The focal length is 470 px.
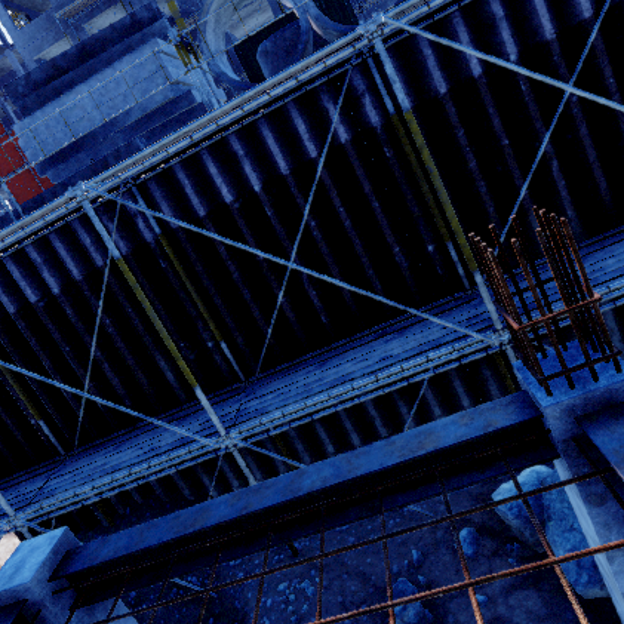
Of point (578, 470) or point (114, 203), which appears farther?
point (114, 203)

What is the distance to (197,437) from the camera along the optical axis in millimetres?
6895

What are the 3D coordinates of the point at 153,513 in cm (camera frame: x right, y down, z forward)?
(-310, 385, 941)

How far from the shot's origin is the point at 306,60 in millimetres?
5009

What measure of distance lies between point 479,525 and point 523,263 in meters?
4.90

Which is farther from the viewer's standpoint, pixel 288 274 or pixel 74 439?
pixel 74 439

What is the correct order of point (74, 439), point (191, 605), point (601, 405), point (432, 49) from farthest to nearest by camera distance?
1. point (74, 439)
2. point (191, 605)
3. point (432, 49)
4. point (601, 405)

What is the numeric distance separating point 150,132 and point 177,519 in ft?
28.8

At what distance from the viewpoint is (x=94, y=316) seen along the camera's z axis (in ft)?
27.2

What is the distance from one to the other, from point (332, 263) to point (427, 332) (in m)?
1.81

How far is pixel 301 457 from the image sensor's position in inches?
354

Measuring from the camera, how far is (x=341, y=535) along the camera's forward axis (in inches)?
298

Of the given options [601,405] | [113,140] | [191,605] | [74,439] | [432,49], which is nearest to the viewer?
[601,405]

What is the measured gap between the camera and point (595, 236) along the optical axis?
7.33 metres

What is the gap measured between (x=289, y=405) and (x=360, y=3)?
84.2 ft

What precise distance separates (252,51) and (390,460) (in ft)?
79.9

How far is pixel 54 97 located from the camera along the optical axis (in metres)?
10.3

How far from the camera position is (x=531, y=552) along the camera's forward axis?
606 centimetres

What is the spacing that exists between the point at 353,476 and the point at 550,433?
1428 millimetres

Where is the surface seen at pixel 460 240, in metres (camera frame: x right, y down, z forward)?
(1.74, -0.87, 5.67)

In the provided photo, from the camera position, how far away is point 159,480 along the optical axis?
30.9 ft

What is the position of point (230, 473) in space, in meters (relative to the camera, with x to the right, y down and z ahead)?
(-1.57, 3.00, 9.20)

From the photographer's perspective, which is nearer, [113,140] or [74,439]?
[74,439]
